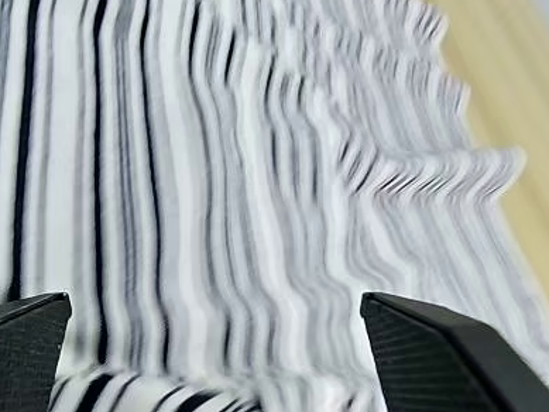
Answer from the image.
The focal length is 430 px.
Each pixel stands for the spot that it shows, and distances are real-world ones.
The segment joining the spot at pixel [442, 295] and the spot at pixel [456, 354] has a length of 5.9 in.
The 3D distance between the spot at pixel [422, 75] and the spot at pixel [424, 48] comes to 1.6 in.
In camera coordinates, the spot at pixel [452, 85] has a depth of 14.2 in.
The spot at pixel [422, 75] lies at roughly 13.1 in from the camera.
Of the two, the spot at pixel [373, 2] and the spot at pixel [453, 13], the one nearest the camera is the spot at pixel [373, 2].
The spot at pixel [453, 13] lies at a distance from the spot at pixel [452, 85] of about 5.6 in.
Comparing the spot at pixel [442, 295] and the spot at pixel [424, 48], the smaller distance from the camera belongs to the spot at pixel [442, 295].
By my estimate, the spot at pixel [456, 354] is 2.6 in from the camera.
